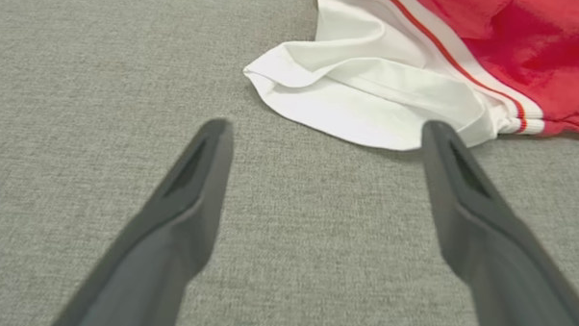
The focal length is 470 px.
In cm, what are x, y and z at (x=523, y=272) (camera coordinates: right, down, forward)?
(3.4, 1.6, 6.9)

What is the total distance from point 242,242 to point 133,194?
48 mm

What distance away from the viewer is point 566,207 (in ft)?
0.642

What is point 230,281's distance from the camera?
16.6 cm

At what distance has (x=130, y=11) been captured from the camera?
0.294 m

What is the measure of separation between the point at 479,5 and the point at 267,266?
0.163 meters

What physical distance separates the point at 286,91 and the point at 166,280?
163 mm

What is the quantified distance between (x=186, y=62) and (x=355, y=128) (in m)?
0.101

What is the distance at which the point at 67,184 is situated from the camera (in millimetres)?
189

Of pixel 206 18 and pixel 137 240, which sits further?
pixel 206 18

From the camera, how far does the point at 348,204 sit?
0.189 metres

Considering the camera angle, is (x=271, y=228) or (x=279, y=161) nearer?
(x=271, y=228)

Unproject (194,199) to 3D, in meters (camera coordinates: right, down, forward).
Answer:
(-0.016, 0.006, 0.081)

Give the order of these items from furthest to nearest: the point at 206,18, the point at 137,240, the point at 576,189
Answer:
1. the point at 206,18
2. the point at 576,189
3. the point at 137,240

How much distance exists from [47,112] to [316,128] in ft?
0.405

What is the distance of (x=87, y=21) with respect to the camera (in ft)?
0.918

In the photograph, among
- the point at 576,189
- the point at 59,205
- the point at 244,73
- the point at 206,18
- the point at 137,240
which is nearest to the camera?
the point at 137,240

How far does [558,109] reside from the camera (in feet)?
0.730

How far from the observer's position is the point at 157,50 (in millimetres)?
259

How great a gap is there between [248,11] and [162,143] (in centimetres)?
13.9

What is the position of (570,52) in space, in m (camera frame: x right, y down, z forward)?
(0.148, -0.058, 0.232)

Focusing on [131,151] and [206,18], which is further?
[206,18]

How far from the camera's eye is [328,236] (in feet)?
0.587
